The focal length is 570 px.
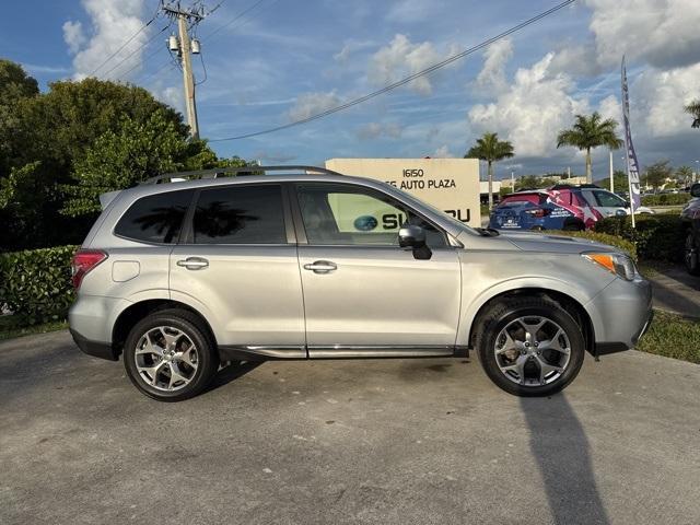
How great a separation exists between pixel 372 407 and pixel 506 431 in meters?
1.01

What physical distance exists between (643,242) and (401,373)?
832 centimetres

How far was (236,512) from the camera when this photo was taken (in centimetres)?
295

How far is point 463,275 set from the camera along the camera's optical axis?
13.8ft

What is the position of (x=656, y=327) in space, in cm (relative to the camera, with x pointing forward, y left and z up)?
(610, -329, -70)

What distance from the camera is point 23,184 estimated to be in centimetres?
989

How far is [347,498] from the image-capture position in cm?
304

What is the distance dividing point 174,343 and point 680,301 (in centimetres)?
651

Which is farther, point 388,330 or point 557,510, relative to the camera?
point 388,330

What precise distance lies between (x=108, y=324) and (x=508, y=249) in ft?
10.3

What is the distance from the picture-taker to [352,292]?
4.25 m

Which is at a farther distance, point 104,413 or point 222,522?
point 104,413

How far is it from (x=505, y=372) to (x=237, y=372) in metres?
2.41

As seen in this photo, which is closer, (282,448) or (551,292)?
(282,448)

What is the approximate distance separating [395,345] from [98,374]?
9.73ft

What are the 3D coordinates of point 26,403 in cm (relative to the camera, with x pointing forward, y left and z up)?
(475, 270, -117)

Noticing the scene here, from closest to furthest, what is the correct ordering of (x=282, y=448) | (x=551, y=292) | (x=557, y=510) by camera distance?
(x=557, y=510), (x=282, y=448), (x=551, y=292)

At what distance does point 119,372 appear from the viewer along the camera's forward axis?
5391 millimetres

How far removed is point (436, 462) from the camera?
133 inches

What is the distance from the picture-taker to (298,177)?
4547 millimetres

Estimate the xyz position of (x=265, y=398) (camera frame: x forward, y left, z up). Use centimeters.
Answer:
(455, 68, -109)

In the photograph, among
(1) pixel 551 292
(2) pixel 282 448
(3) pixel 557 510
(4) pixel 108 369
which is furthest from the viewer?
(4) pixel 108 369

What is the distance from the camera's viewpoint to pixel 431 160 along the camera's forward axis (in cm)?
1088
